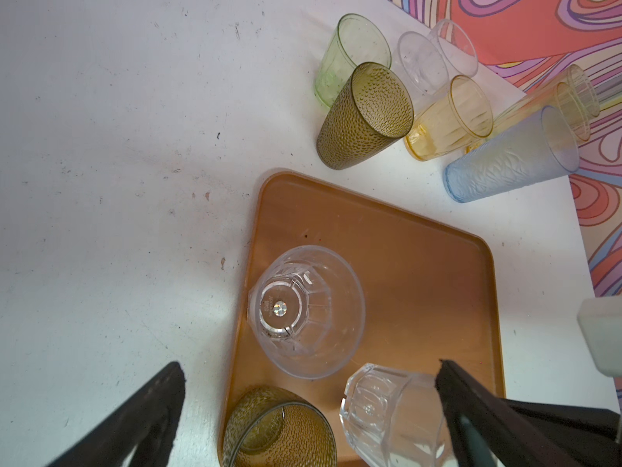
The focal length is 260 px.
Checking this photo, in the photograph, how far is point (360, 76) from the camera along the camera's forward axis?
0.857ft

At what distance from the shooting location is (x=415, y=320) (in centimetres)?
33.5

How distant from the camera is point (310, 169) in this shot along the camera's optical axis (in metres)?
0.316

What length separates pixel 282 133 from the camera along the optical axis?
310 millimetres

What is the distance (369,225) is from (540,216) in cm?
44.2

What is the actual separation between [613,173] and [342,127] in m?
0.773

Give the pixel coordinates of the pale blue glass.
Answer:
(512, 158)

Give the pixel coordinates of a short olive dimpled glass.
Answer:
(278, 428)

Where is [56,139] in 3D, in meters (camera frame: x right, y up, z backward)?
(-0.210, 0.073, -0.213)

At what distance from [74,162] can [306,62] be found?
281 millimetres

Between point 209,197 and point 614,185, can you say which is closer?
point 209,197

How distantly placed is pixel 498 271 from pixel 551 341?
16.1 centimetres

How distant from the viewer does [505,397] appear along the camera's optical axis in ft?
1.208

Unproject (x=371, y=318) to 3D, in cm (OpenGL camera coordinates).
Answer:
(7.0, -9.2, -30.6)

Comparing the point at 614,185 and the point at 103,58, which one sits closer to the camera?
the point at 103,58

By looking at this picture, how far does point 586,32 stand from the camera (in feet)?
1.742

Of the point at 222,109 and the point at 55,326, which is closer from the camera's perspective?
the point at 55,326

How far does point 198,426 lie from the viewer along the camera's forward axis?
0.217 m

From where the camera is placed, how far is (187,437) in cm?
21.2
